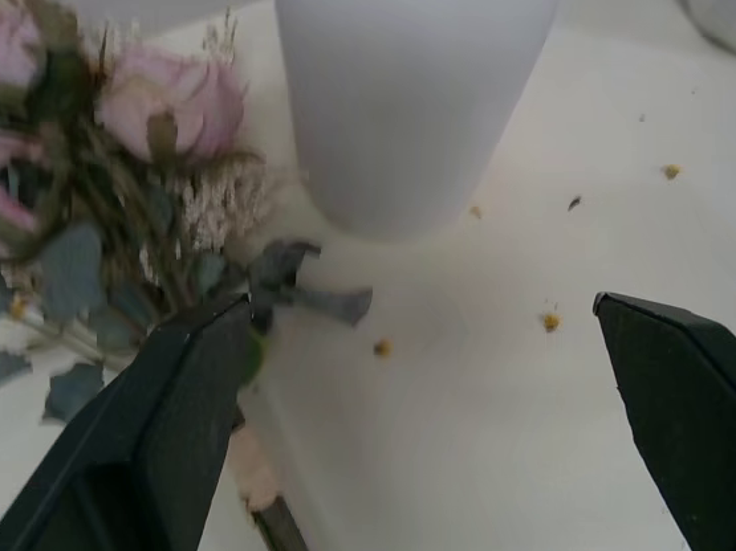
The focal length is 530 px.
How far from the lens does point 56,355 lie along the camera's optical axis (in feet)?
0.654

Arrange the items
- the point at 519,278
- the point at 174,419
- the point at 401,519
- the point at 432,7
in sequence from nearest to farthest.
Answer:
the point at 174,419, the point at 432,7, the point at 401,519, the point at 519,278

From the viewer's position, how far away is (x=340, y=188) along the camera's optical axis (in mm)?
197

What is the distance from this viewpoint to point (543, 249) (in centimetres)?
23.1

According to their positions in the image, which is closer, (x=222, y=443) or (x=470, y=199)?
(x=222, y=443)

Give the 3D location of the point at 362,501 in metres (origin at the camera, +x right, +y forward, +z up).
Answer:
(-0.002, 0.185, -0.080)

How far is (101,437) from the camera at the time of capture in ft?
0.200

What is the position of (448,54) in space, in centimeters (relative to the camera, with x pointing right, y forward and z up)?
(2.0, 13.2, 5.6)

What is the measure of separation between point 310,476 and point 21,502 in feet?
0.460

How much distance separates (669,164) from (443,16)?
0.591ft

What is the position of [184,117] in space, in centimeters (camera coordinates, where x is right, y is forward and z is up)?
(-5.7, 16.4, 5.0)

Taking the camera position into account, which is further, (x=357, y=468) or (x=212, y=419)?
(x=357, y=468)

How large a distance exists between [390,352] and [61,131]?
0.444 feet

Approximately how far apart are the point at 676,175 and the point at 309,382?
199mm

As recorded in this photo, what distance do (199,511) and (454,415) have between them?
0.462ft

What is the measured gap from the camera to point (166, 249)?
171 mm

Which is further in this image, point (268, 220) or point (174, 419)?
point (268, 220)

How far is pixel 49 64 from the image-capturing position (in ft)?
0.488

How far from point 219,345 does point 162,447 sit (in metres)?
0.022

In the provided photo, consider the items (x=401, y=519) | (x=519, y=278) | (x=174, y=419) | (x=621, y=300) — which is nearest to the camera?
(x=174, y=419)

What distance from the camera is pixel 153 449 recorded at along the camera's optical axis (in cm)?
6.1

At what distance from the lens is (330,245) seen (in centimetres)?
22.6

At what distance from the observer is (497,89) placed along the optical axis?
0.148m
